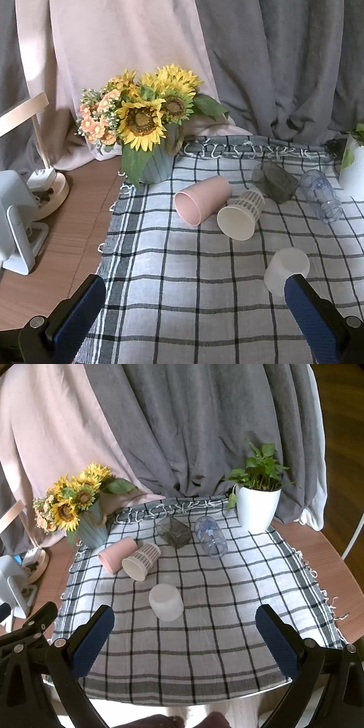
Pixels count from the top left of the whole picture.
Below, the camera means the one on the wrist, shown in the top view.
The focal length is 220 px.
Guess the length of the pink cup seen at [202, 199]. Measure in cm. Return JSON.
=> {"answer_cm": 12.1}
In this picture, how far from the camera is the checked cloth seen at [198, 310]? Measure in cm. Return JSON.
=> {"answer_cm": 31.5}
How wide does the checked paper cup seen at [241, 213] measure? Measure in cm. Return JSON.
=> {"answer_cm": 6.7}
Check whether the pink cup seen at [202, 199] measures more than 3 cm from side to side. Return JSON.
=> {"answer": true}
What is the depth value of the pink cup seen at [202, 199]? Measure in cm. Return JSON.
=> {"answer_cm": 39.6}
